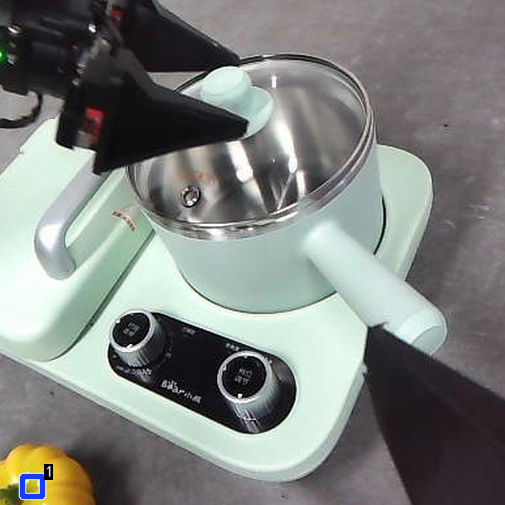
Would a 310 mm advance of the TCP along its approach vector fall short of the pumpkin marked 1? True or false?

False

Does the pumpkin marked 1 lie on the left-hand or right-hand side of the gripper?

Left

